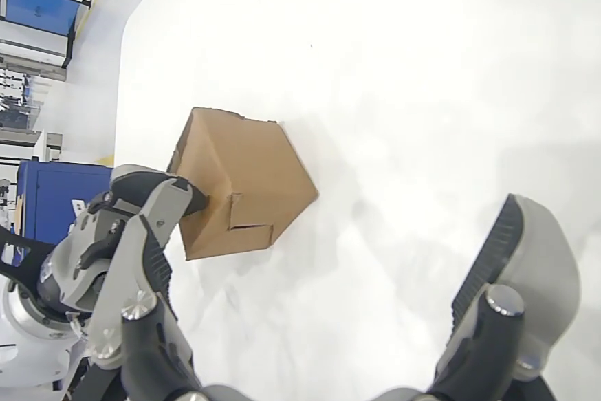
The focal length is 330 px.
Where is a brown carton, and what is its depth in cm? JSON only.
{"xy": [246, 178], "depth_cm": 22.4}
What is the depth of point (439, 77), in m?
0.196
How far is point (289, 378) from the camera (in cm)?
27.1
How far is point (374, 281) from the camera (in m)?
0.219
